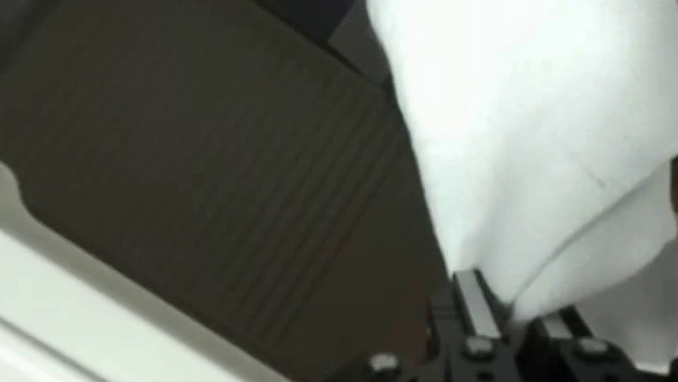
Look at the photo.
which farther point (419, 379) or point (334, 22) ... Point (334, 22).
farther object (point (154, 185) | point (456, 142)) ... Point (154, 185).
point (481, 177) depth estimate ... 15 centimetres.
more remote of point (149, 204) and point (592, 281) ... Point (149, 204).
